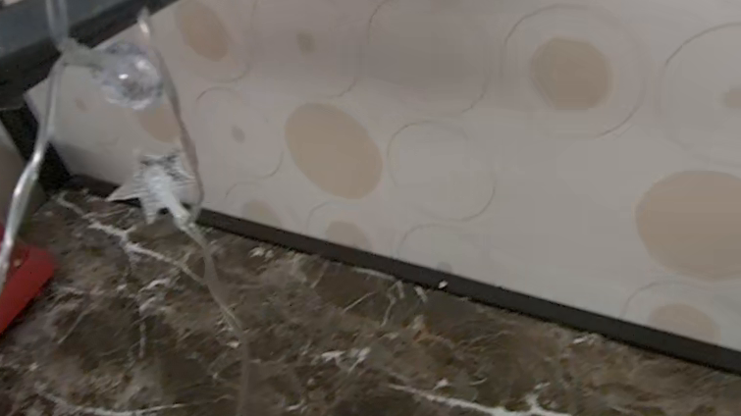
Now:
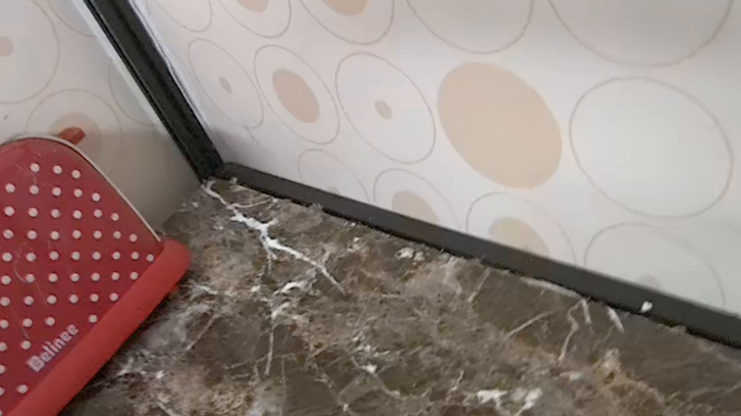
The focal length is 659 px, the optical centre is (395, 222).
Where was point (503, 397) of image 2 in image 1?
[342, 356]
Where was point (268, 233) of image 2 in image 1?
[128, 238]
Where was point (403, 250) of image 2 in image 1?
[255, 249]
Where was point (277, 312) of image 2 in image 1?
[145, 305]
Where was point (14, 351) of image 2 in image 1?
out of view
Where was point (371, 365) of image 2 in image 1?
[235, 341]
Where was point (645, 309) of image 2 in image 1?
[442, 286]
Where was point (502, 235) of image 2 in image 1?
[335, 236]
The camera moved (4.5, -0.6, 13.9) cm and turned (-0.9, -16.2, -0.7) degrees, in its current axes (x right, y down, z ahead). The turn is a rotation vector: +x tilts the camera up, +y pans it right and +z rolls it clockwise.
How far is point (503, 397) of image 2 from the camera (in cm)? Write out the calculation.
Same point in image 1: (342, 356)
Lens distortion: small, but non-square pixels can throw off triangulation
Depth: about 44.1 cm
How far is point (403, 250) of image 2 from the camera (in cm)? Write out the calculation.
Same point in image 1: (255, 249)
Lens distortion: small
Corrected for the turn = (255, 249) rotated by (0.9, 16.2, 0.7) degrees = (443, 238)
Shift in x = 443 - 403 = 40 px
Pixels from centre = 443 - 395 = 48 px
Depth = (focal length * move right - pixels from centre * move ahead) / shift = (659 * 4.5 - 48 * 13.9) / 40 = (2965.5 - 667.2) / 40 = 2298.3 / 40 = 57.5 cm
